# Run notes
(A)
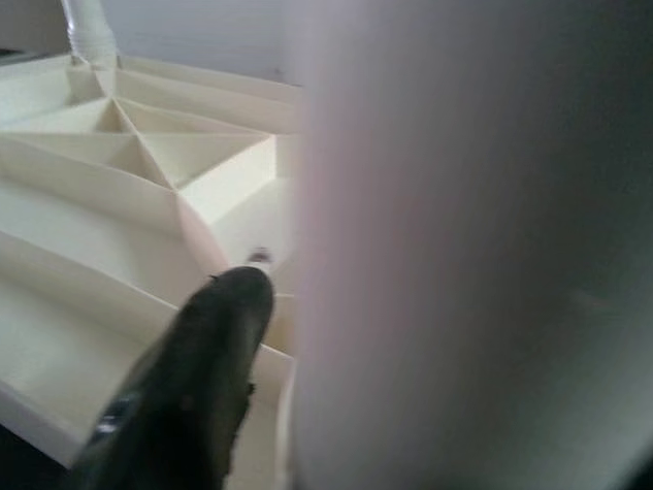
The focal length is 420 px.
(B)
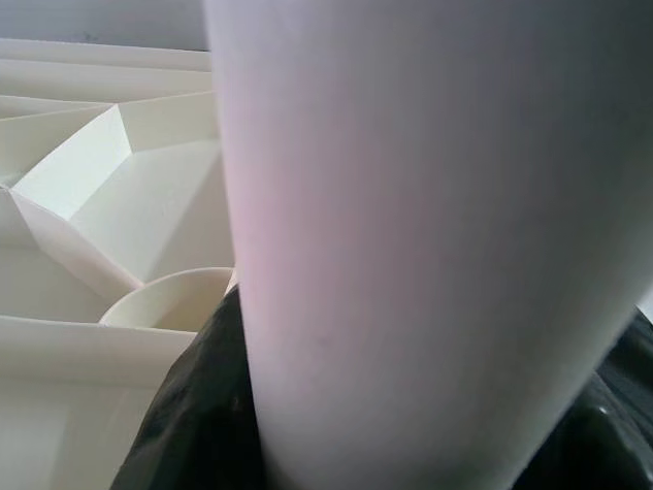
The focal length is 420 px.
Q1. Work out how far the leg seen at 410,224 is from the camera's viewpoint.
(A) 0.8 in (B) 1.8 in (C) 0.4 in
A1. B

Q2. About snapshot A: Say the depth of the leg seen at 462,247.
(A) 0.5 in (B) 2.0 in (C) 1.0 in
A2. B

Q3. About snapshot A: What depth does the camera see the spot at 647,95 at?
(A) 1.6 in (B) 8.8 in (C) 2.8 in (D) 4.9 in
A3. A

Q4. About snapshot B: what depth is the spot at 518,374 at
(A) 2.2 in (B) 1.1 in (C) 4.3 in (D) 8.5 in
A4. A

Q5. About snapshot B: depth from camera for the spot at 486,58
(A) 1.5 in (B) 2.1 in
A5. A

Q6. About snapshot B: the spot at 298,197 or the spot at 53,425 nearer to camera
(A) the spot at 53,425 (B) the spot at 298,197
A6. B

